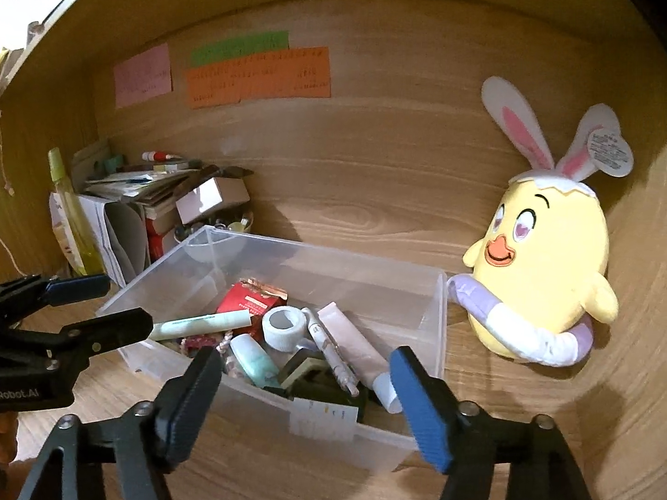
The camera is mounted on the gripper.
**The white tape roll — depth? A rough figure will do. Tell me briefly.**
Maybe 0.27 metres.

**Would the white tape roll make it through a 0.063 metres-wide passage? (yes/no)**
yes

